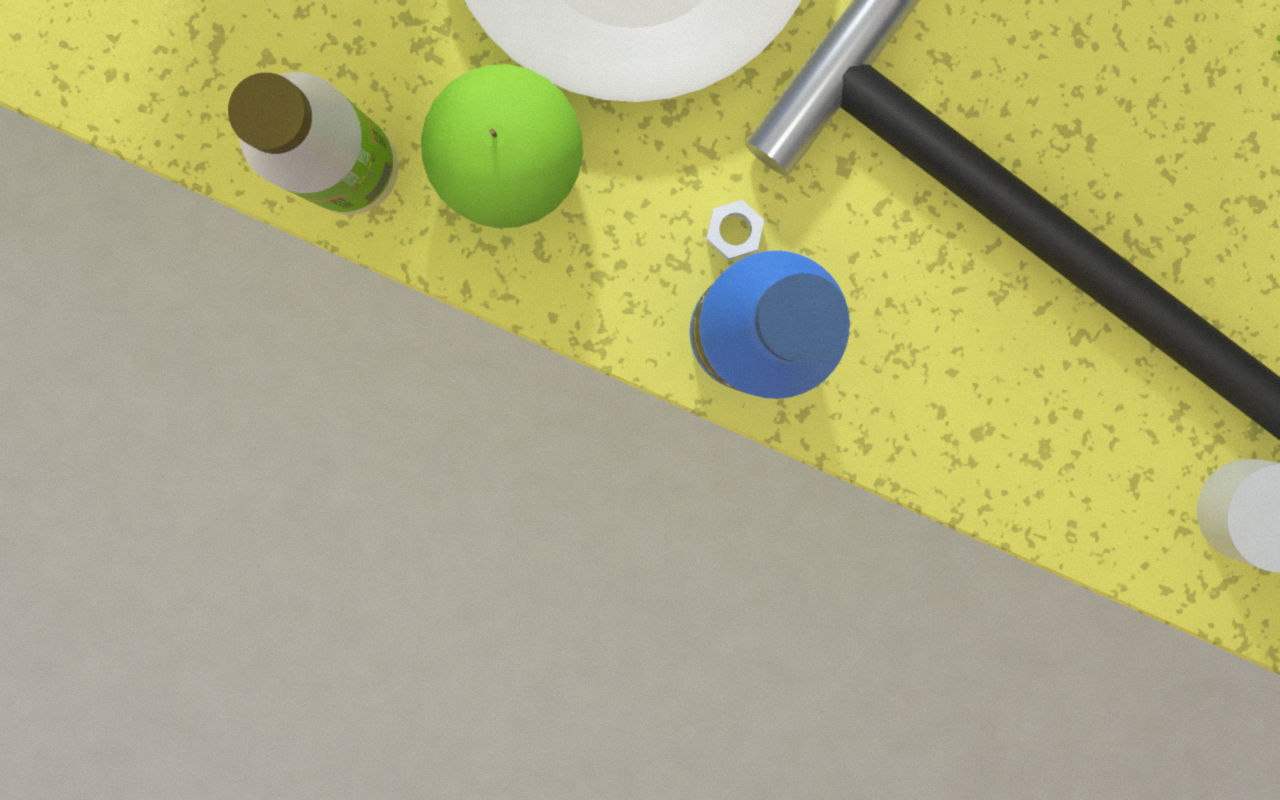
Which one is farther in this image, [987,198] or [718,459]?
[718,459]

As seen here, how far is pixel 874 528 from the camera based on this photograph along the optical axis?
132.4 centimetres

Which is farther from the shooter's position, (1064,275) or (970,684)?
(970,684)

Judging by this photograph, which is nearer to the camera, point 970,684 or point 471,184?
point 471,184

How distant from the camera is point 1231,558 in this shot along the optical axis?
2.245ft

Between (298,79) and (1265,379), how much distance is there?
474 millimetres

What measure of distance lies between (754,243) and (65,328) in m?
0.896

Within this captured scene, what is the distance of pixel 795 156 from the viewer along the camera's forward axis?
2.166 feet

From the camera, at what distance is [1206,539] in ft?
2.251

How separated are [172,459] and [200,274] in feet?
0.600

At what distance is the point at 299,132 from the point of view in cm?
53.2

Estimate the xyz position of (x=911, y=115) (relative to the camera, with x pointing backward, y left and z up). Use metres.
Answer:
(-0.655, -0.132, 0.138)

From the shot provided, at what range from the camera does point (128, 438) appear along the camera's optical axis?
132.1cm

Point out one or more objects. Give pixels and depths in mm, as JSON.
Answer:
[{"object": "nut", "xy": [747, 216], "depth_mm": 669}]

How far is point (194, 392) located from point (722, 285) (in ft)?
2.994

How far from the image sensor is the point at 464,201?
62.7cm

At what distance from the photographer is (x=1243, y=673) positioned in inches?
52.28

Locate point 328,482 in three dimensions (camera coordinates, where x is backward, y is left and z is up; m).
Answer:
(-1.323, 0.305, -0.081)
